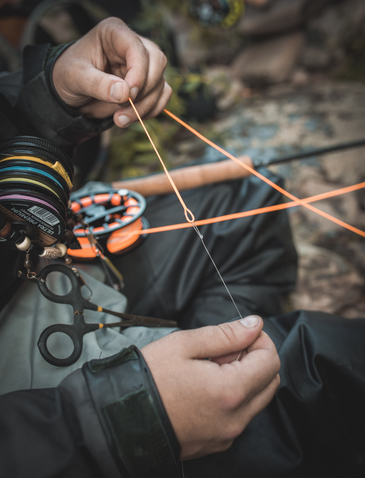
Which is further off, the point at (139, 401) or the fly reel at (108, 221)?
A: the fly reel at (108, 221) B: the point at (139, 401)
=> A
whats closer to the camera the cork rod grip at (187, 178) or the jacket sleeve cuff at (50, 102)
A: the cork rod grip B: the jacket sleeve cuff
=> B
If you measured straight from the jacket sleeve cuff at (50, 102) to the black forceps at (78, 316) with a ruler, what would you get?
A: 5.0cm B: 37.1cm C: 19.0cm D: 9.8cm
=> C
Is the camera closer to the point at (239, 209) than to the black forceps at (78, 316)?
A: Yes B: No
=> B
